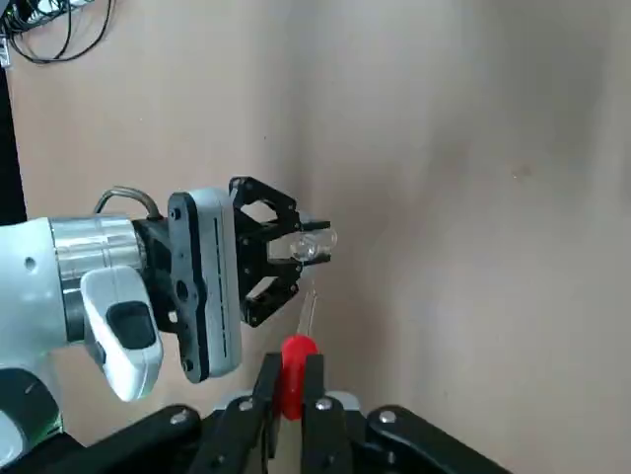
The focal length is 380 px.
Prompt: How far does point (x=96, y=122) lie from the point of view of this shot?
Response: 84.4 centimeters

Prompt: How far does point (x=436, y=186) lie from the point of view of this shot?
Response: 46.2 centimeters

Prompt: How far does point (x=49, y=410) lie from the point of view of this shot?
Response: 25.3 centimeters

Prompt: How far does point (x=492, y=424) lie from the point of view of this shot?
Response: 47.2 centimeters

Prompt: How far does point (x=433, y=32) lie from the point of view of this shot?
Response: 43.6 centimeters

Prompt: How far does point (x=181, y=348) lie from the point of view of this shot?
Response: 24.6 centimeters

